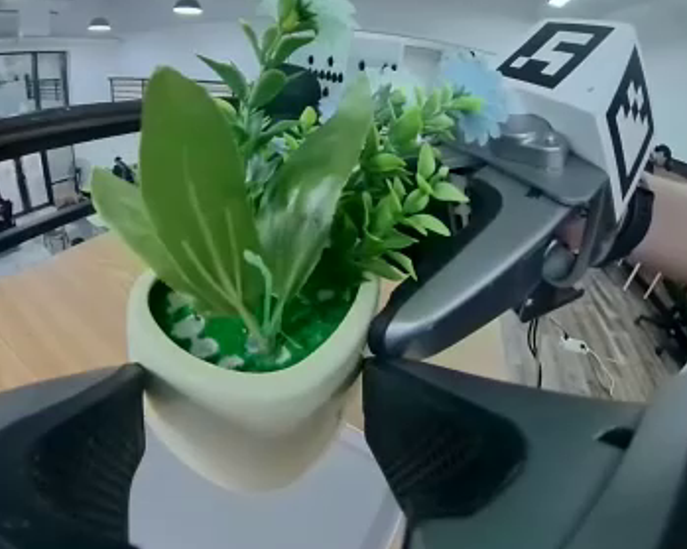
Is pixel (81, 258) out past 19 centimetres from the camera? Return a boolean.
true
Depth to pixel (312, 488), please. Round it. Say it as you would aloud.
twenty-seven centimetres
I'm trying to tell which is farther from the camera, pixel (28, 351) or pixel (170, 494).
pixel (28, 351)
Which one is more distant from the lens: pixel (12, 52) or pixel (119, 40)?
pixel (119, 40)
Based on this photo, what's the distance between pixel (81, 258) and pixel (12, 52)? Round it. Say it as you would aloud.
seven hundred fifty-seven centimetres
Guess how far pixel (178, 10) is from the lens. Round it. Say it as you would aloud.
three hundred twenty-five centimetres
